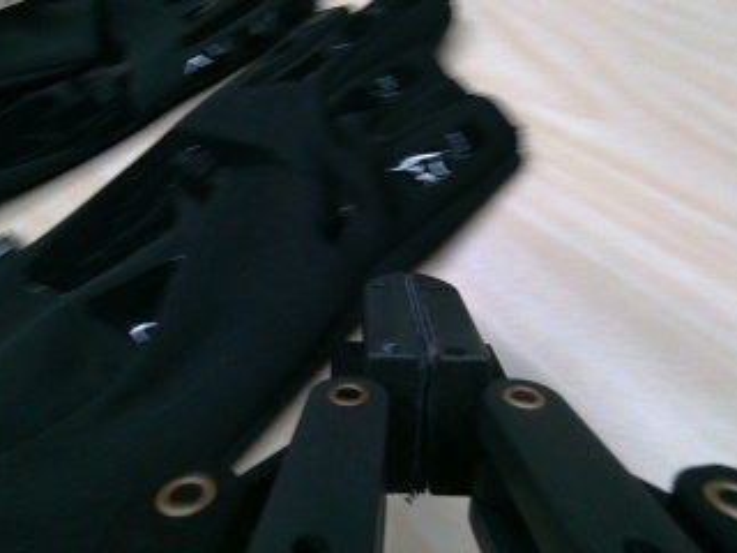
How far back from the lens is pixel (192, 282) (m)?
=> ~0.130 meters
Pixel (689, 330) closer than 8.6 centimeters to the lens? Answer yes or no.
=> no
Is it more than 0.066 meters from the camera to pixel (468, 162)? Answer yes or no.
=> yes
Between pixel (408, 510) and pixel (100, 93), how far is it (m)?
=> ~0.179 meters
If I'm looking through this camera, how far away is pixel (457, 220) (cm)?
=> ~14.7 centimeters
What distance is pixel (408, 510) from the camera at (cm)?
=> ~11.2 centimeters
